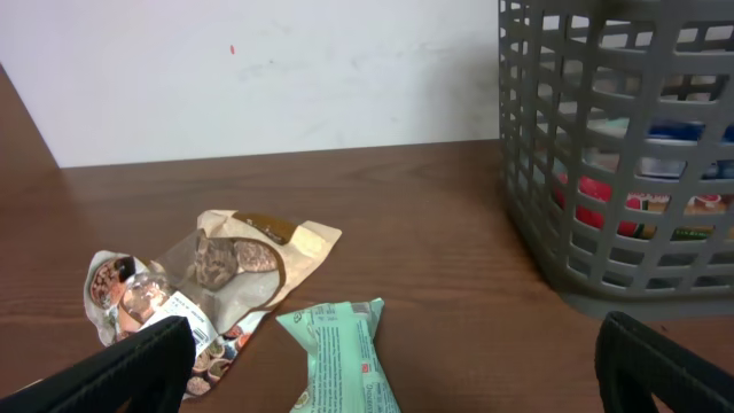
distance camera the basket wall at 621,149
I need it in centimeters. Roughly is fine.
The basket wall at 621,149 has a depth from the camera of 21 cm.
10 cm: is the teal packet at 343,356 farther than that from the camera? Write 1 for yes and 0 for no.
1
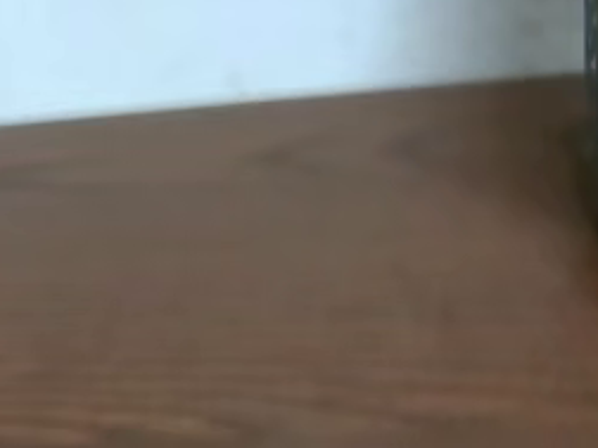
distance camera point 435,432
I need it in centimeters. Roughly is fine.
Point 435,432 has a depth from the camera of 32 cm.
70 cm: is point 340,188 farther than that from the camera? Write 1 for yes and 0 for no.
0
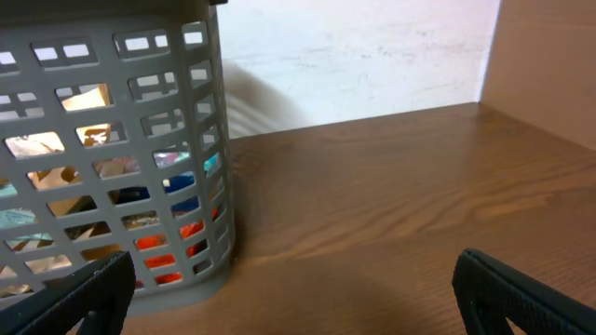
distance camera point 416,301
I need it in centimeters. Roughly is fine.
Point 416,301 has a depth from the camera of 27 cm.
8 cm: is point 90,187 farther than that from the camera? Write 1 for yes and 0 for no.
1
